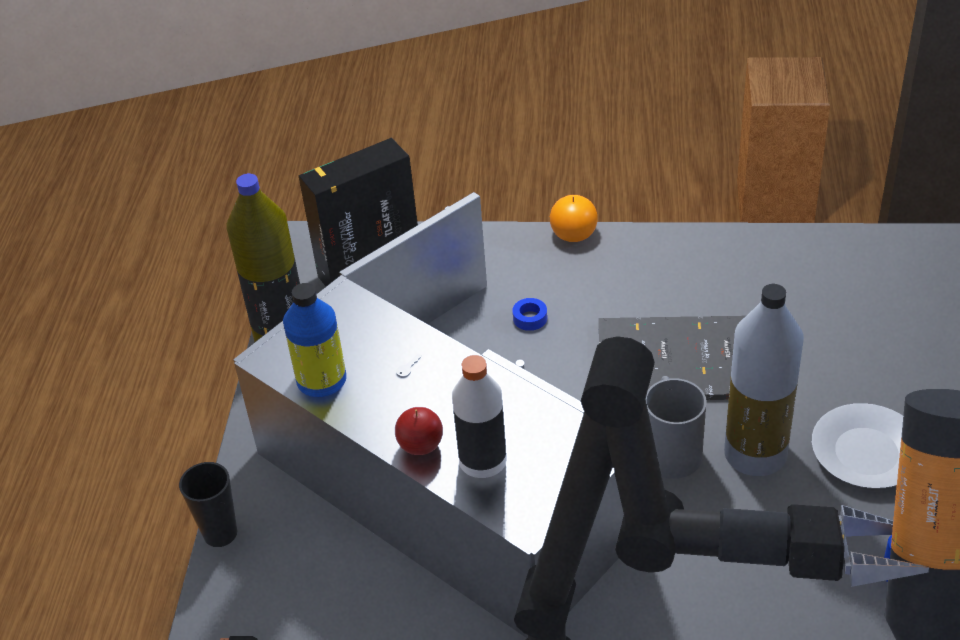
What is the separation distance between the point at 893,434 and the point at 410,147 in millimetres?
2164

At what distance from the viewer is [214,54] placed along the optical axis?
13.620 ft

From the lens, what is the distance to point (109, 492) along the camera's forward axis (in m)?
3.104

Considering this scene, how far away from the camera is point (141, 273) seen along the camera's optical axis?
11.854 ft

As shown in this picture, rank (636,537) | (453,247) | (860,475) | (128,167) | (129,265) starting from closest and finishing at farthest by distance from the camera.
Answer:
(636,537), (860,475), (453,247), (129,265), (128,167)

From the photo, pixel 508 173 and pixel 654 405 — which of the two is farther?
pixel 508 173

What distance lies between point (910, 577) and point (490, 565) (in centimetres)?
54.9

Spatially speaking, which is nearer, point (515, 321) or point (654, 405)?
point (654, 405)

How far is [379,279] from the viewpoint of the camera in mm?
2090

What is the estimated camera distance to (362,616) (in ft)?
6.060

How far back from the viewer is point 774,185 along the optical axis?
347.8cm

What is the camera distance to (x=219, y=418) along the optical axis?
127.58 inches

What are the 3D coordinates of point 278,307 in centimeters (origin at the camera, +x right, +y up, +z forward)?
(-30.2, 1.9, 213.0)

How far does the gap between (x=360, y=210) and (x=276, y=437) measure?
41.5 cm

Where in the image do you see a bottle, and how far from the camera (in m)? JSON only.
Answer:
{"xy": [262, 256], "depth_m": 2.056}

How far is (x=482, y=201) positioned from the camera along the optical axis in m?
3.734

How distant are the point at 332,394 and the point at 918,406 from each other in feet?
2.615

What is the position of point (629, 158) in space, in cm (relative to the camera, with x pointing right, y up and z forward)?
(40.3, 43.5, 382.5)
